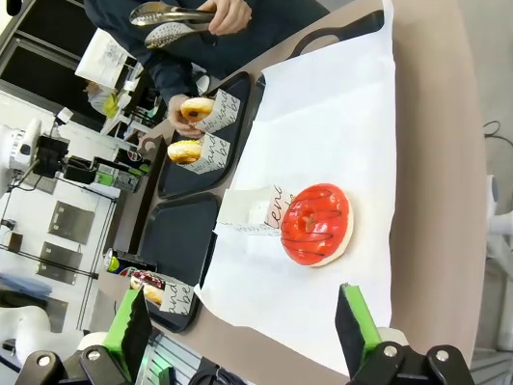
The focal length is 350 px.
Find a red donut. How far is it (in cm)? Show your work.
Location: (318, 222)
Edge pixels: (316, 185), (316, 265)
Span in the image = 265 - 185 = 80 px
True span: about 8.8 cm
Distance = focal length * true span / span in the image = 350 * 8.8 / 80 = 38.5 cm
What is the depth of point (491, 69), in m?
1.147
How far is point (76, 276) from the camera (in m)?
4.067
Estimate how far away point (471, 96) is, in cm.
29.0
